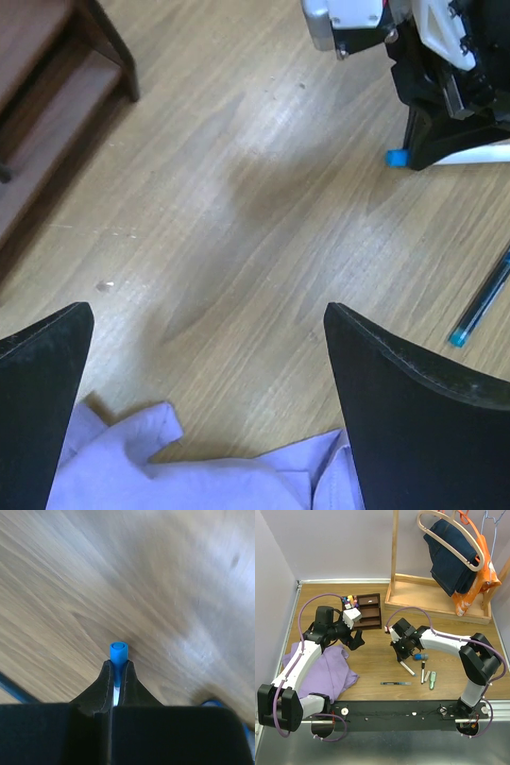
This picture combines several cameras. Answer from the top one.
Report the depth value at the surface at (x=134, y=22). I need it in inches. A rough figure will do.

The depth is 12 inches.

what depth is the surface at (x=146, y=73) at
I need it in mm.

306 millimeters.

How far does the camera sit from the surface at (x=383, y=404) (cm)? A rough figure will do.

Looks like 10 centimeters.

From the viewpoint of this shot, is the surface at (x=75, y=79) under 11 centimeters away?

Nope

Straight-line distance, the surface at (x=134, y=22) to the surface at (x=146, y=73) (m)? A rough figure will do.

~0.04 meters

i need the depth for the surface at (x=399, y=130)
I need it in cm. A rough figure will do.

33 centimeters, roughly.

